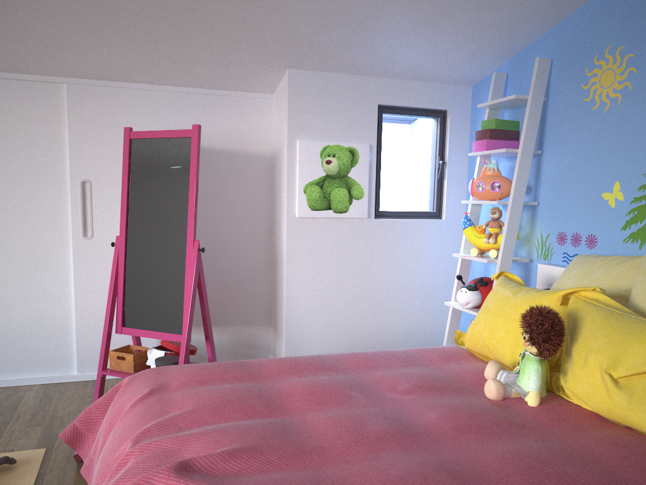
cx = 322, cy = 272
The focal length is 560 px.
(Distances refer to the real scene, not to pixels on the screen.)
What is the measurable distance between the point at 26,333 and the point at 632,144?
10.9 ft

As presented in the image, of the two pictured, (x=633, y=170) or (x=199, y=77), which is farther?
(x=199, y=77)

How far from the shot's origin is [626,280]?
213 centimetres

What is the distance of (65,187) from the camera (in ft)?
10.6

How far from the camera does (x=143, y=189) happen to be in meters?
3.04

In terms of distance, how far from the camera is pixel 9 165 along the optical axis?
312 centimetres

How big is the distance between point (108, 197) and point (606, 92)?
2.69 m

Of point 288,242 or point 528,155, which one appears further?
point 288,242

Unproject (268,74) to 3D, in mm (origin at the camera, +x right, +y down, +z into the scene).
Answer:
(-315, -1145, 3227)

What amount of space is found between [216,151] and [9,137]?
114cm

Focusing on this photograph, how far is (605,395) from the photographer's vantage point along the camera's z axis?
1654 mm

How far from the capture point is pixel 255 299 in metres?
3.65

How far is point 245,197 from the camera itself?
355cm

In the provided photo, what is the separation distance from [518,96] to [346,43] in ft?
3.03

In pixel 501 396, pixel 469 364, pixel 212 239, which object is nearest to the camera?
pixel 501 396

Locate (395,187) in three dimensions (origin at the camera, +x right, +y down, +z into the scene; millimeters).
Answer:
(457, -540, 3535)

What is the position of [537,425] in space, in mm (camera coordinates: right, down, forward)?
(633, 451, 1652)

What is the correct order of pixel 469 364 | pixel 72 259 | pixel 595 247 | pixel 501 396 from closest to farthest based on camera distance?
pixel 501 396
pixel 469 364
pixel 595 247
pixel 72 259

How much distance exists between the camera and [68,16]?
2.53 m

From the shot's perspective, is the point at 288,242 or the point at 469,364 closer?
the point at 469,364

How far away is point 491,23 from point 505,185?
32.1 inches

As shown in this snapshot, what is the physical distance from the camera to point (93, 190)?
10.7 feet

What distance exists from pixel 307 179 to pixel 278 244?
1.52ft
